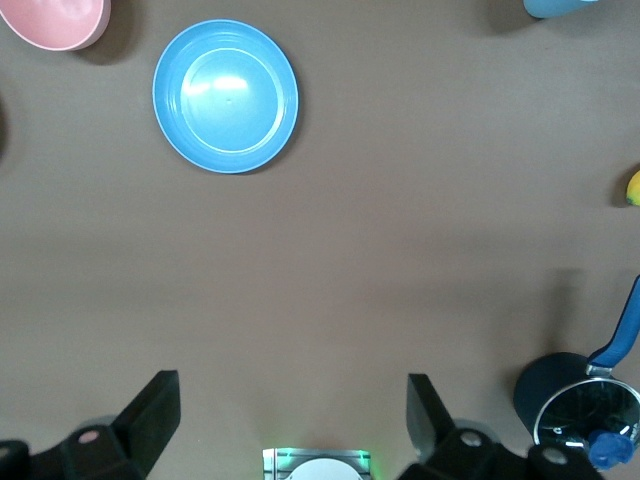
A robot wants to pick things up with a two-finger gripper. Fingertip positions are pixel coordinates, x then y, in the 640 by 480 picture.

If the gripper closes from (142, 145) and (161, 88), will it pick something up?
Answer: No

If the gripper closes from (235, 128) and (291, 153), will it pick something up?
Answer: No

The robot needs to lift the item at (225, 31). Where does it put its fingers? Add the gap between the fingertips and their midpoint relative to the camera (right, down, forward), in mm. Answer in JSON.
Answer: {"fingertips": [[235, 113], [263, 169]], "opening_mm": 87, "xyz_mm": [-106, -144, 561]}

